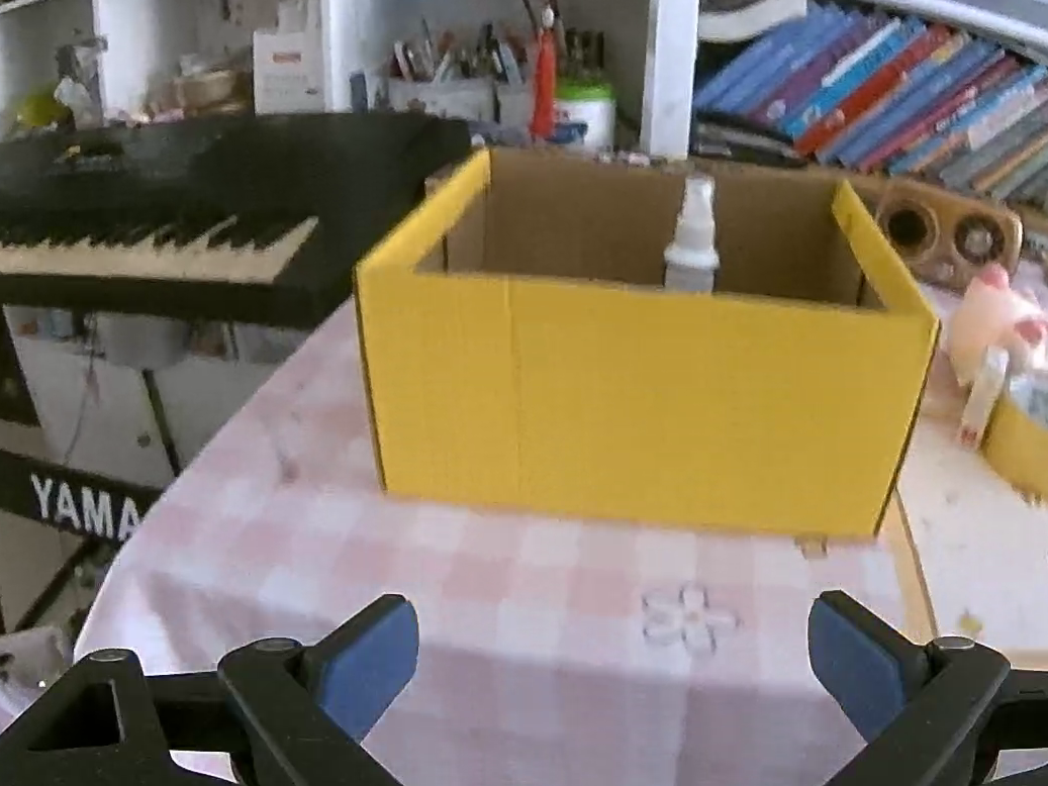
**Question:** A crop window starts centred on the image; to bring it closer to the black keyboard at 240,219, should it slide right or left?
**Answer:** left

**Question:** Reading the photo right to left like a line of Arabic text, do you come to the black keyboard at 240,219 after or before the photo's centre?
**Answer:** after

